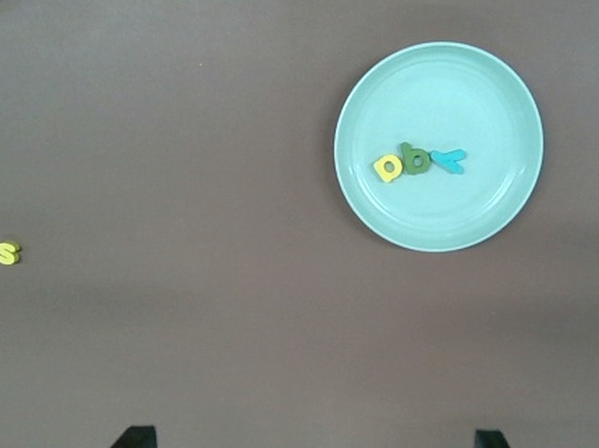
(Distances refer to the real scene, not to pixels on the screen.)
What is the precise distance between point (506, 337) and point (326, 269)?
211 mm

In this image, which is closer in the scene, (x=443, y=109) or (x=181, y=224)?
(x=443, y=109)

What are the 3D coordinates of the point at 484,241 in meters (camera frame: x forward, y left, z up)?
(0.545, -0.192, -0.018)

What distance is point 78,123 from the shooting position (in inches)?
22.60

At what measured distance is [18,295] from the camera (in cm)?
63.1

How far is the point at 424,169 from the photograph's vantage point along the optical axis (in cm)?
52.9

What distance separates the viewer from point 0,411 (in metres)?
0.671

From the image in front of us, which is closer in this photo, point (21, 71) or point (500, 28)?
point (500, 28)

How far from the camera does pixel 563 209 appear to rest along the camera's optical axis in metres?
0.526

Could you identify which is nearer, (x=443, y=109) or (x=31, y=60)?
(x=443, y=109)

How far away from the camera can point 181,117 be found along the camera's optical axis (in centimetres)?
55.8

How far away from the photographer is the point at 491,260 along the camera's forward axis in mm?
549

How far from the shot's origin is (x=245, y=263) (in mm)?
586

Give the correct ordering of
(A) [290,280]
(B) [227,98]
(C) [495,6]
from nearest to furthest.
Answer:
(C) [495,6], (B) [227,98], (A) [290,280]

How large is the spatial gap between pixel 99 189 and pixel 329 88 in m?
0.263

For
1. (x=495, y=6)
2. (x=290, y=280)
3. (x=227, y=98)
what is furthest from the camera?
(x=290, y=280)

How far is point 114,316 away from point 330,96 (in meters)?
0.341

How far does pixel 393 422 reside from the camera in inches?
23.92

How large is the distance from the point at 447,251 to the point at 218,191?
24.7 centimetres

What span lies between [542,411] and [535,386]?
0.034 m

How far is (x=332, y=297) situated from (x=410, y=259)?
94 millimetres

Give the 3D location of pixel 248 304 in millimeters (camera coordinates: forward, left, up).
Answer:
(597, 54, -88)

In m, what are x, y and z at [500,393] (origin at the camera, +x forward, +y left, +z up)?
(0.581, -0.227, -0.191)
